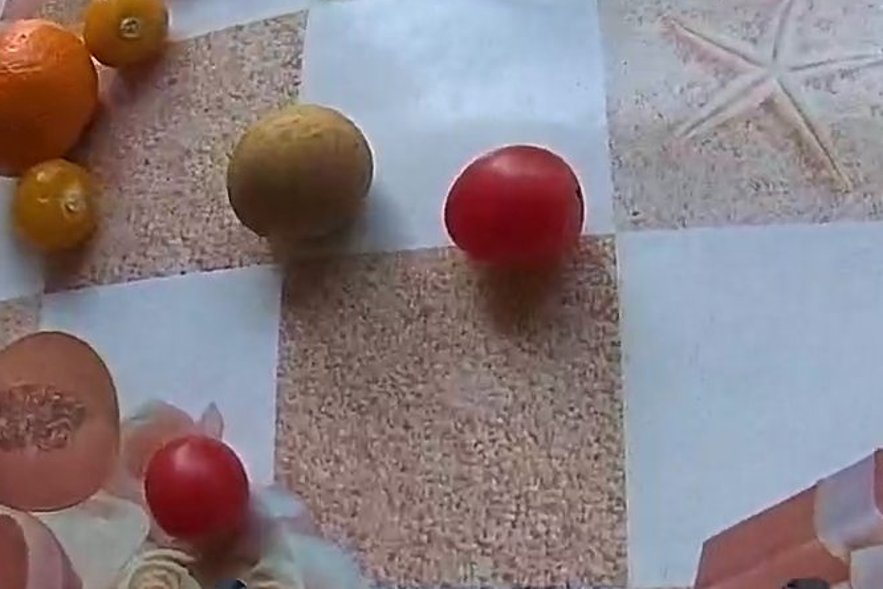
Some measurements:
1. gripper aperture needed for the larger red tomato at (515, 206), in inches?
roughly 0.9 inches
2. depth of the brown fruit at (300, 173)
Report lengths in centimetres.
roughly 13.6 centimetres
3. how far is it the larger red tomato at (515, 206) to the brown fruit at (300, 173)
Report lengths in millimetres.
roughly 39 millimetres
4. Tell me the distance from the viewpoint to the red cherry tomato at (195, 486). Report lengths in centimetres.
roughly 13.5 centimetres
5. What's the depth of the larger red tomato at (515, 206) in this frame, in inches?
roughly 5.2 inches
